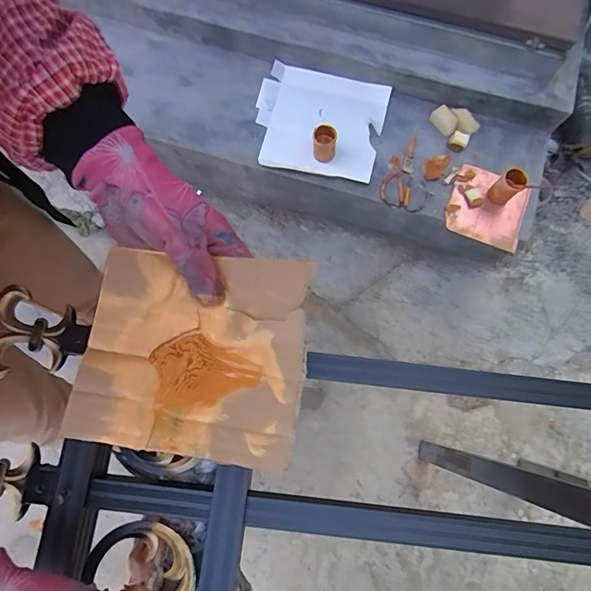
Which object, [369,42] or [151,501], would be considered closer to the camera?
[151,501]

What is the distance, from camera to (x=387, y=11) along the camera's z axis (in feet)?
3.05

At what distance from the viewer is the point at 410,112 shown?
1064mm

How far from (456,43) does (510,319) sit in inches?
27.78

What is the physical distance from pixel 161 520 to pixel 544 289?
3.738ft

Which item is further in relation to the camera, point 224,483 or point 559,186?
point 559,186

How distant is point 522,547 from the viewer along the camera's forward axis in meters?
0.37

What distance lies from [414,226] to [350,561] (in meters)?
0.85

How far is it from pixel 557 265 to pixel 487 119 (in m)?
0.45

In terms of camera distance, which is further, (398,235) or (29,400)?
(398,235)

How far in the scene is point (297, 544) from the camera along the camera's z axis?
1.03 meters

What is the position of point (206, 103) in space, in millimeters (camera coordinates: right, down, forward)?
(-221, -481, 1040)

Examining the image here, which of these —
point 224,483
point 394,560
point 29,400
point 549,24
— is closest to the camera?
point 224,483

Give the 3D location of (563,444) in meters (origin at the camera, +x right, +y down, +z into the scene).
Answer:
(0.694, 0.387, 1.078)

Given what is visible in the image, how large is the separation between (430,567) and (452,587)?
0.07m

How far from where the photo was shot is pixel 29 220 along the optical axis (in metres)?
0.57

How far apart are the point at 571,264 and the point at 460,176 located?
0.45m

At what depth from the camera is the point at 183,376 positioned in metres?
0.29

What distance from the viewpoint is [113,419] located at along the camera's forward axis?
0.922 feet

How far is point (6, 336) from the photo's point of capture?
15.93 inches

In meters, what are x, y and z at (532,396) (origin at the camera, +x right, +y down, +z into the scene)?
(0.234, 0.100, 0.411)

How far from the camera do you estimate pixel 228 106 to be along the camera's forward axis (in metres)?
1.03

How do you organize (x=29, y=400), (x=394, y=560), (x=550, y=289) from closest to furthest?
(x=29, y=400)
(x=394, y=560)
(x=550, y=289)
